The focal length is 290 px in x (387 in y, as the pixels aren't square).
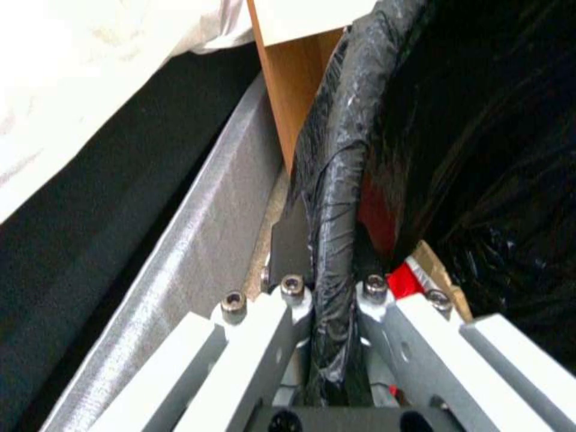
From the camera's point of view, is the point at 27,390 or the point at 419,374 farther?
the point at 27,390

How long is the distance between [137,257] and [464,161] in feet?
1.296

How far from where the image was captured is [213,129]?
0.567 m

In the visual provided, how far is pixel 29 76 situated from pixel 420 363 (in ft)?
1.052

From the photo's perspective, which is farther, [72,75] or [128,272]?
[128,272]

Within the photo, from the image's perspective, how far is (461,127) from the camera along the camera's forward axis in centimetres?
18.2

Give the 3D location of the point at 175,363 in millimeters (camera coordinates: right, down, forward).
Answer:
(-27, 27, 71)

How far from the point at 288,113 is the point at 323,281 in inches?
21.68

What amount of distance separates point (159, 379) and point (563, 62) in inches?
8.52

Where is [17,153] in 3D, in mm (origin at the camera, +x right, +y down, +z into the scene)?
(-226, -39, 242)

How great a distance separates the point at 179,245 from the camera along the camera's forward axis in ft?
1.361

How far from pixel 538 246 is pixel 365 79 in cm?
20.0

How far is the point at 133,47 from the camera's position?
338 mm

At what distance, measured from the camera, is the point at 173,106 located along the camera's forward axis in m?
0.465

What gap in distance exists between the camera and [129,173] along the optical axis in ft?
1.285

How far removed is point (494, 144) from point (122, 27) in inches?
14.38

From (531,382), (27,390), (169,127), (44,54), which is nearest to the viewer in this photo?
(531,382)

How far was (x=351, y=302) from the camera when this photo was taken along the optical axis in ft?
0.303

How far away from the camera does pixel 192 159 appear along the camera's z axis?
50.9 cm

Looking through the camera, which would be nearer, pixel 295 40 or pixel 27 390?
pixel 27 390

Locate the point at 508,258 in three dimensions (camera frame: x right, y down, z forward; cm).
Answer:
(16.9, 2.4, 22.3)

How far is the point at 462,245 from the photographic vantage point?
0.783 feet

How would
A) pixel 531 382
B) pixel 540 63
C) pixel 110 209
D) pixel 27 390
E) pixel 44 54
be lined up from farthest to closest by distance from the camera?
pixel 110 209 → pixel 27 390 → pixel 44 54 → pixel 540 63 → pixel 531 382
